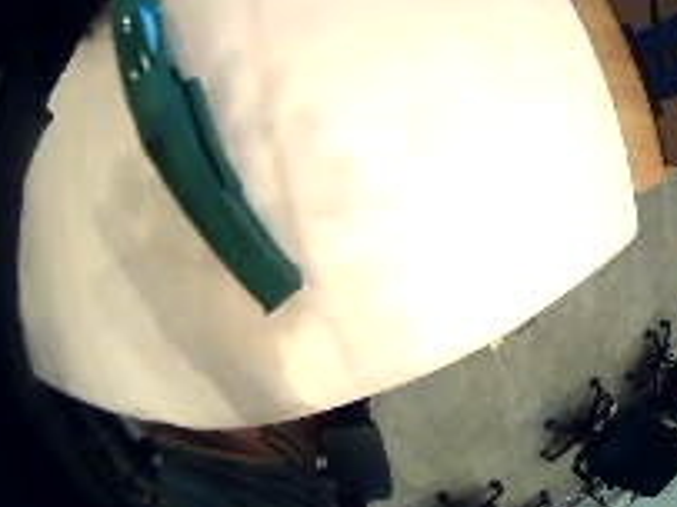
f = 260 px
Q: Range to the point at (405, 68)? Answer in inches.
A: 5.0 inches.
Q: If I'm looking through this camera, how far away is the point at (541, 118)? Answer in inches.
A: 5.3 inches.
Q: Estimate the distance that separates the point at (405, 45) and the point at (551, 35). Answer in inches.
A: 5.6 inches.
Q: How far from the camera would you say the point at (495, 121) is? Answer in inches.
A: 5.3 inches.
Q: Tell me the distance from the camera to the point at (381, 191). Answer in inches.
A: 5.9 inches.
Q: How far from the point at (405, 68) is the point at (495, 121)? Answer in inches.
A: 2.8 inches.
